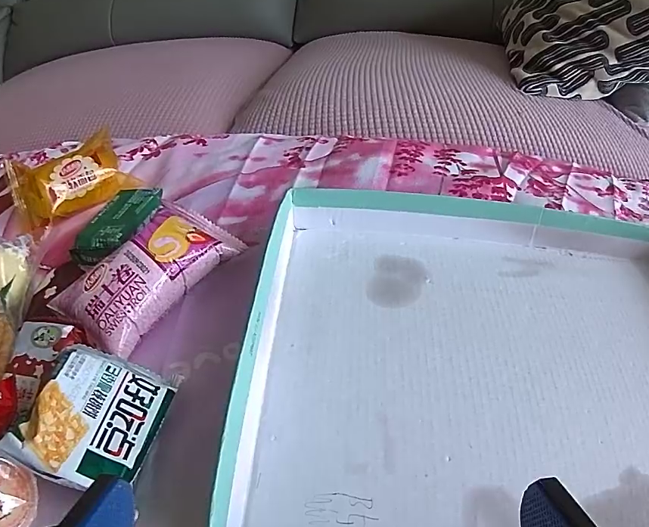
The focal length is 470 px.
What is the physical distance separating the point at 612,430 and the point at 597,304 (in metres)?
0.096

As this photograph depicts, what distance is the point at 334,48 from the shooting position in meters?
0.748

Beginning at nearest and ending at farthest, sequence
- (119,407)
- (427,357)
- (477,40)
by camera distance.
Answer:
(119,407), (427,357), (477,40)

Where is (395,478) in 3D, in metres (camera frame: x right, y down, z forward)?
(0.030, 0.088, 0.175)

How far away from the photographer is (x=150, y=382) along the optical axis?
0.623 feet

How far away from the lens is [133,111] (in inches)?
21.55

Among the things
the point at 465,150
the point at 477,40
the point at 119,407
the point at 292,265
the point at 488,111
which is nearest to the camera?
the point at 119,407

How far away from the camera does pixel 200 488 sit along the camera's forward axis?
17.3 cm

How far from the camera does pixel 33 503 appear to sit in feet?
0.521

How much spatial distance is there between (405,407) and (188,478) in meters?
0.102

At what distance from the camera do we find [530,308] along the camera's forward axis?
0.253 metres

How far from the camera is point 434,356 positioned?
0.226 meters

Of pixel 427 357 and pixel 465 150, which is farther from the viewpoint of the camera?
pixel 465 150

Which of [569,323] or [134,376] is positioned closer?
[134,376]

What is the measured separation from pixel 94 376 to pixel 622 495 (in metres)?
0.242

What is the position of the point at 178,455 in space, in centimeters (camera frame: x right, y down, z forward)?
(-6.5, 8.3, 18.5)

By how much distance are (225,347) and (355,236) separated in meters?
0.118

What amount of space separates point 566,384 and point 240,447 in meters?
0.164

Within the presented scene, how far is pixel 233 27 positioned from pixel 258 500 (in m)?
0.983

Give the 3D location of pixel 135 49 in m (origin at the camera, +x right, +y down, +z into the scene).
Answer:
(-0.379, -0.455, 0.833)

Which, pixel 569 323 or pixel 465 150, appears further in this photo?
pixel 465 150

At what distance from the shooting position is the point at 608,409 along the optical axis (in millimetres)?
197

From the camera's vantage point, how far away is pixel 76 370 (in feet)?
0.572
